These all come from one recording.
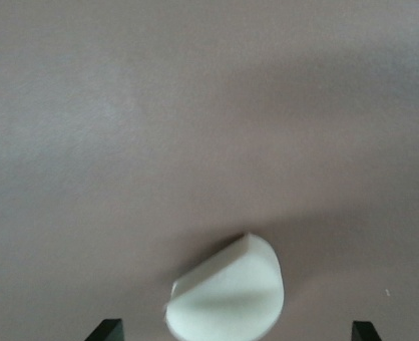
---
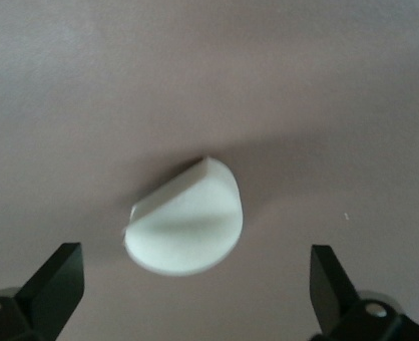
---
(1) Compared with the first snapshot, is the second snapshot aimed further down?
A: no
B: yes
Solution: B
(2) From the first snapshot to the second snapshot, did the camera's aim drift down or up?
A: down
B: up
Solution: A
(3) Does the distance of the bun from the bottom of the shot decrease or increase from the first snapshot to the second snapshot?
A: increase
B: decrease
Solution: A
